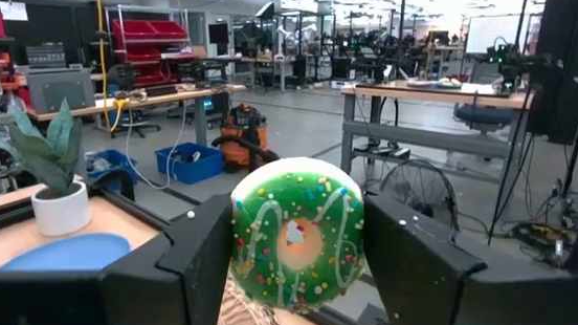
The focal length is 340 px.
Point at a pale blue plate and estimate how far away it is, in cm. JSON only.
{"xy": [86, 252], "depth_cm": 55.3}
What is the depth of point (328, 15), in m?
5.406
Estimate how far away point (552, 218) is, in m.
2.255
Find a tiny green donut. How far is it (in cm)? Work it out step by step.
Pixel: (297, 257)
Edge pixels: (297, 157), (297, 311)
Apparent size = 311 - 157 = 154 px
Physical size ≈ 4.3 cm
Depth = focal length × physical size / apparent size = 340 × 4.3 / 154 = 9.5 cm
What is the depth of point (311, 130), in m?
4.326
